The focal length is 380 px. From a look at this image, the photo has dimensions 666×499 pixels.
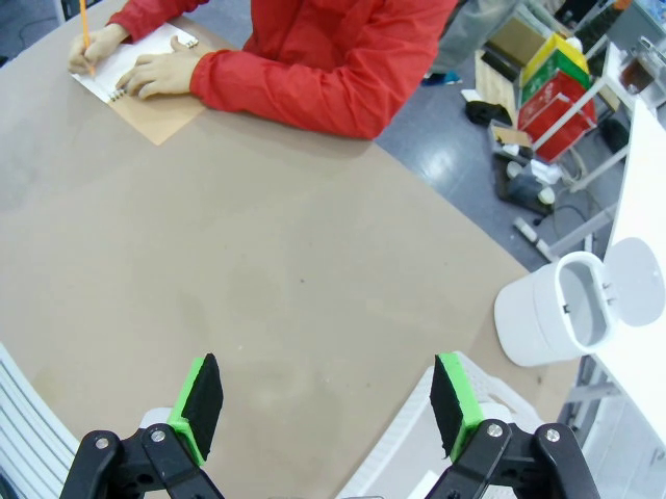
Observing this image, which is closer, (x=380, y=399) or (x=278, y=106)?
(x=380, y=399)

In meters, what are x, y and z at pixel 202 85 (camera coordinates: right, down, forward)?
(-0.195, -0.257, 0.497)

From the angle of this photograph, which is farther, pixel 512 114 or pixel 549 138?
pixel 512 114

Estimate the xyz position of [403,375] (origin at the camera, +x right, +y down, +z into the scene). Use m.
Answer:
(0.089, 0.149, 0.460)

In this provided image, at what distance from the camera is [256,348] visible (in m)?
0.432

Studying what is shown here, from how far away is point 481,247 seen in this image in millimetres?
560

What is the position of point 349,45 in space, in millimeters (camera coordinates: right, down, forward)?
(26, -357, 560)

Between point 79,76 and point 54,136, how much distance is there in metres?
0.136

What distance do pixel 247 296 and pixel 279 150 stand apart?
22.4 cm

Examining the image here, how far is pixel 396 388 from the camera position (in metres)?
0.453

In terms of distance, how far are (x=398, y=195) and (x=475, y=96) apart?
75.57 inches

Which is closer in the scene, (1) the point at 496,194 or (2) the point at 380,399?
(2) the point at 380,399

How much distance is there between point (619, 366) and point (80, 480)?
2.633 feet

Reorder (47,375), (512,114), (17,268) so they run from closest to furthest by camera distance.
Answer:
(47,375)
(17,268)
(512,114)

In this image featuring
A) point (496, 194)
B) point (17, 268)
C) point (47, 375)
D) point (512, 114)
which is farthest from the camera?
point (512, 114)

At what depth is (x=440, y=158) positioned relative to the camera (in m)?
1.799

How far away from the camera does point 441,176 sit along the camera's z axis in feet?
5.770

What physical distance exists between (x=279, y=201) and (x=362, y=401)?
28.4 cm

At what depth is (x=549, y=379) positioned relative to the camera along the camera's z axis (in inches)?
19.95

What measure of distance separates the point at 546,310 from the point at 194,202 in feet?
1.552

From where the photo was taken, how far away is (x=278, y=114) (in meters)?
0.521

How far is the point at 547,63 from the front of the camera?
6.219ft

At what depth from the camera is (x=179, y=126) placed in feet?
1.675
